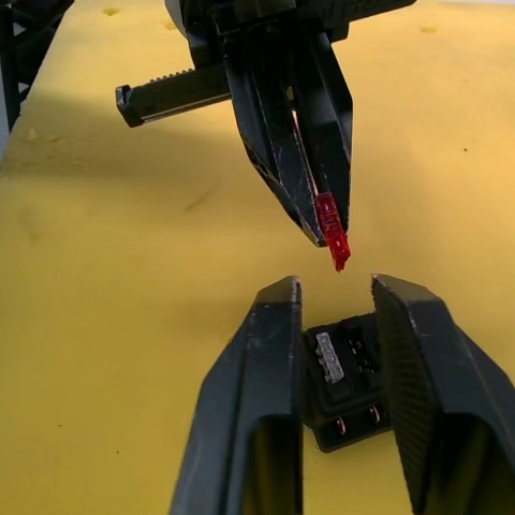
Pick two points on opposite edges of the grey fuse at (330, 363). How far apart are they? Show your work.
Real size ≈ 1.9 cm
Edge pixels: (319, 333), (337, 382)
Size in the image = √((337 - 319)² + (382 - 333)²) = 52 px
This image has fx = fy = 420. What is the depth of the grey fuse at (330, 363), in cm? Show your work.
Distance from the camera = focal length × real size / size in the image = 420 × 1.9 / 52 = 15.3 cm
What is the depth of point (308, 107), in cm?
13.3
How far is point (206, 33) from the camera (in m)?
0.144
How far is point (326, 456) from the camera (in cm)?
16.4
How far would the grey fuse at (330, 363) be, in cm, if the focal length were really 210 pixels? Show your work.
Distance from the camera = focal length × real size / size in the image = 210 × 1.9 / 52 = 7.7 cm
